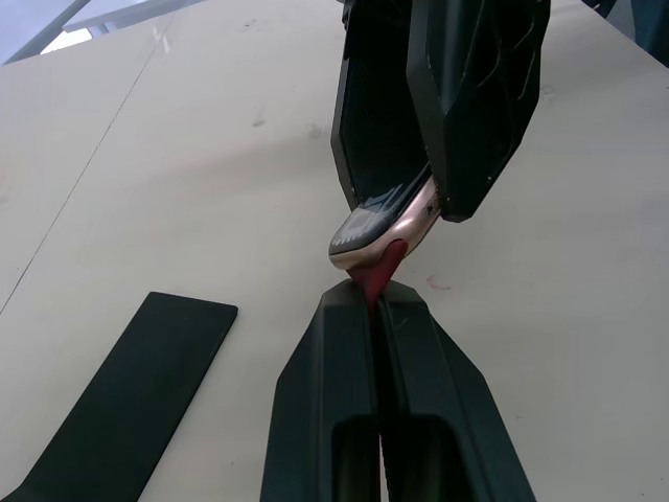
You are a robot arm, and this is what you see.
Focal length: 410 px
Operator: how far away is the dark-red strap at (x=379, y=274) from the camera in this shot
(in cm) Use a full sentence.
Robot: The camera sees the dark-red strap at (x=379, y=274) at a depth of 8.4 centimetres.
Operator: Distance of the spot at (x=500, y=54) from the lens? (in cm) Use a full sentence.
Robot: The spot at (x=500, y=54) lies at roughly 8.3 centimetres from the camera.
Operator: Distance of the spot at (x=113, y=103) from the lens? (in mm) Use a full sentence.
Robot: The spot at (x=113, y=103) has a depth from the camera of 442 millimetres.
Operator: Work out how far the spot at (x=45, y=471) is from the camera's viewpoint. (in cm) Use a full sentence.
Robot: The camera is separated from the spot at (x=45, y=471) by 16.6 centimetres.
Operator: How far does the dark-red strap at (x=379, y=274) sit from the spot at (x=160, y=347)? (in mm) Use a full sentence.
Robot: The direct distance between the spot at (x=160, y=347) and the dark-red strap at (x=379, y=274) works out to 150 millimetres.
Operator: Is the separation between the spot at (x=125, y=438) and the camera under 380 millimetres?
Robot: yes
